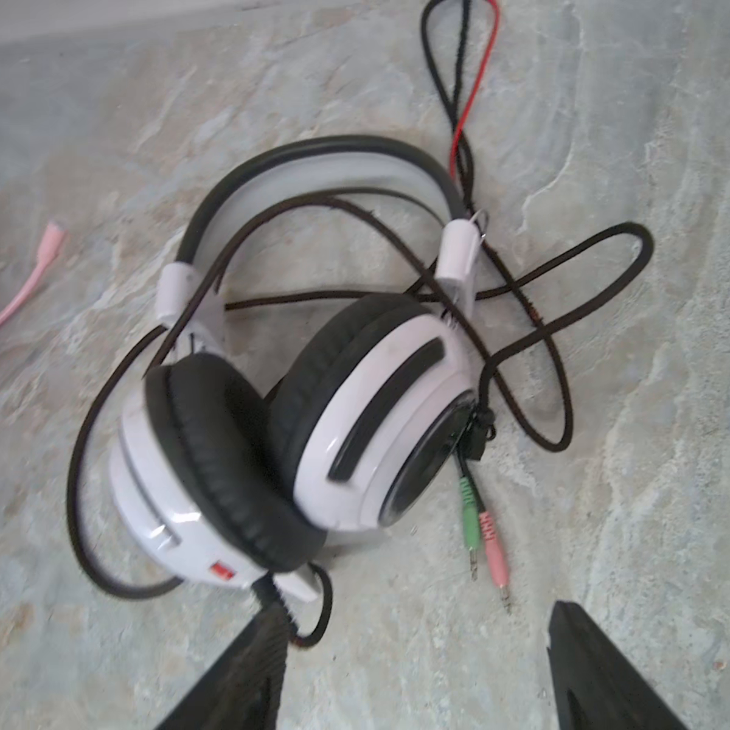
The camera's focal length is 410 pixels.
Which vertical way does the arm shift, in its camera's picture, to aim straight at the earcup at (205, 406)? Format: JSON

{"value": "up"}

How far to the left or right of where the gripper is pointing is the earcup at (205, 406)? Report lengths in millimetres. Format: JSON Positive means right.

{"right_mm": -75}

How far must I push the gripper forward so the fingertips line up with the earcup at (205, 406)? Report lengths in millimetres. Format: JSON

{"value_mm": 69}

